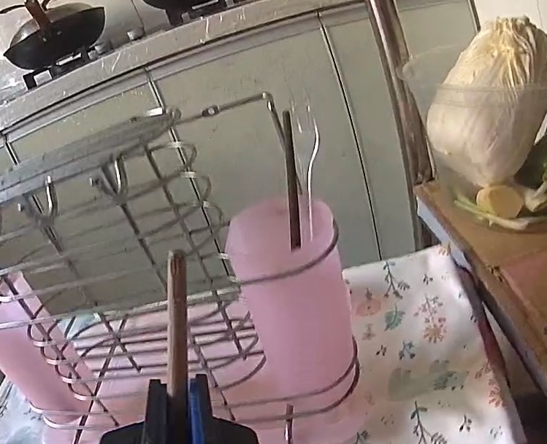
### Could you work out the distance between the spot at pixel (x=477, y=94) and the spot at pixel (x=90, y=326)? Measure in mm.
469 mm.

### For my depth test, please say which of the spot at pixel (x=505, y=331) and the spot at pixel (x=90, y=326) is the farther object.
The spot at pixel (x=90, y=326).

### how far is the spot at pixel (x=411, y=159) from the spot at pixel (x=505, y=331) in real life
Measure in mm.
268 mm.

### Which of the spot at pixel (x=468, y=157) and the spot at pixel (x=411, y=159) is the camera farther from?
The spot at pixel (x=411, y=159).

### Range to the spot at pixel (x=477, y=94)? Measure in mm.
379 mm.

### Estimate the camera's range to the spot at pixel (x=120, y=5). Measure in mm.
1341 mm.

